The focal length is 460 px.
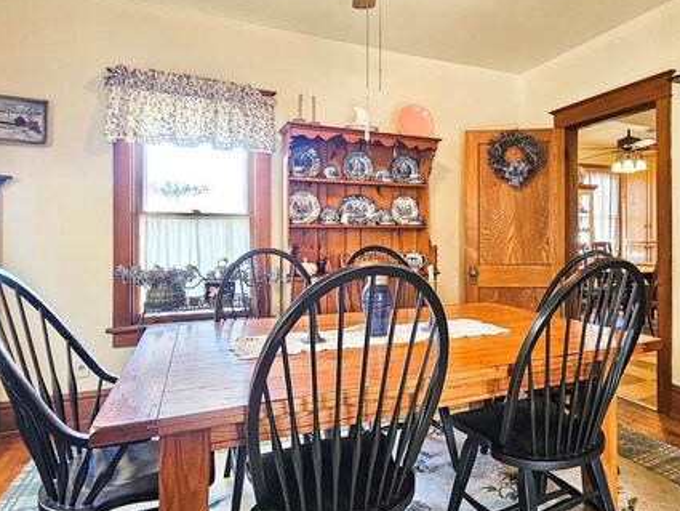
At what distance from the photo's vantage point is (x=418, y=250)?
12.1ft

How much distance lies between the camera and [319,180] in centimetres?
334

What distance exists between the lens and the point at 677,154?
2.71 m

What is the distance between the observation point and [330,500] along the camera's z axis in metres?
1.14

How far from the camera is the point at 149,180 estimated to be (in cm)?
327

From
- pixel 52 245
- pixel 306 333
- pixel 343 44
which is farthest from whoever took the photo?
pixel 343 44

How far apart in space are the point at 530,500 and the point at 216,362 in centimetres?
108

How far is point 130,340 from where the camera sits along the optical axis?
318 cm

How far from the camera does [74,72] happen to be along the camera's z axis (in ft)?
10.2

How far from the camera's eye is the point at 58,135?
3.08 m

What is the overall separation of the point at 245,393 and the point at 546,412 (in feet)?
2.82

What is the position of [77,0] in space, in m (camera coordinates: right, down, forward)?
(-1.57, -1.55, 3.12)

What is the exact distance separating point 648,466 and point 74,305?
11.2ft

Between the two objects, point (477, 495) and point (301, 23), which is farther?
point (301, 23)

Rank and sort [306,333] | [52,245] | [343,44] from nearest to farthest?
[306,333]
[52,245]
[343,44]

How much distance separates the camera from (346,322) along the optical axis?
215 centimetres

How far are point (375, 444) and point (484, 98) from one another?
3671 mm

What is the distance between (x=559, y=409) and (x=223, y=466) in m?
1.83

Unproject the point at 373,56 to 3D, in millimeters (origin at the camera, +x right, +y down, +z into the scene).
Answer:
(284, -1562, 3686)

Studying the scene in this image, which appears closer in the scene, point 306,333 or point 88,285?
point 306,333

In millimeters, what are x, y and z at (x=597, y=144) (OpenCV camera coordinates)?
(3653, -1566, 6146)

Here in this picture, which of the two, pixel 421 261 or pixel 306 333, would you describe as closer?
pixel 306 333

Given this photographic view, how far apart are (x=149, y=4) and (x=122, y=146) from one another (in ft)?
3.11
